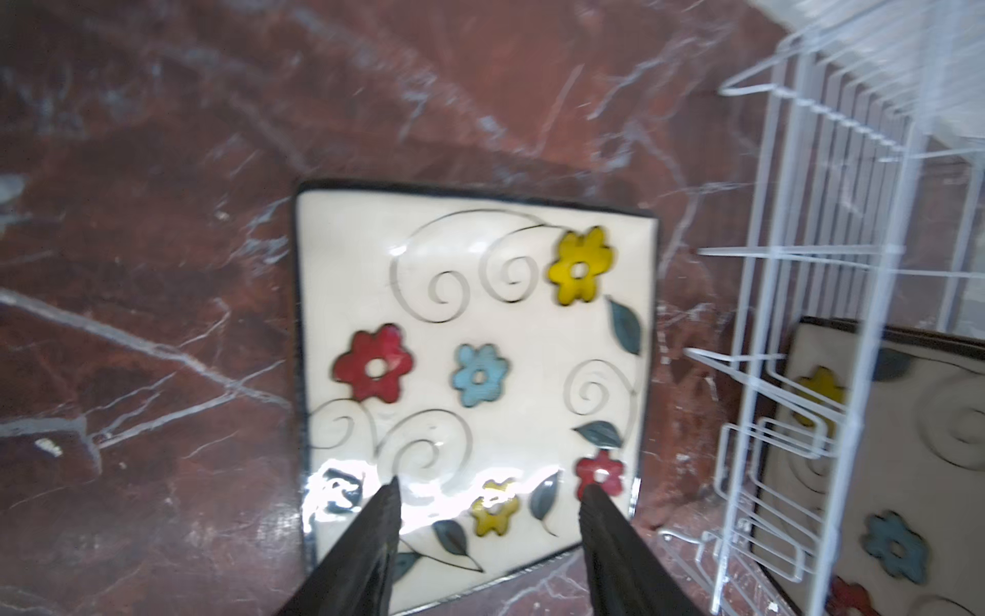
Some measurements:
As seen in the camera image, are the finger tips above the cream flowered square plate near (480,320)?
No.
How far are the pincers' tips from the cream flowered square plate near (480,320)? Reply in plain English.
Straight-line range from the fingertips to the cream flowered square plate near (480,320): 4.2 inches.
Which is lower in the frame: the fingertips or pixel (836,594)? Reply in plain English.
In the frame, pixel (836,594) appears lower than the fingertips.
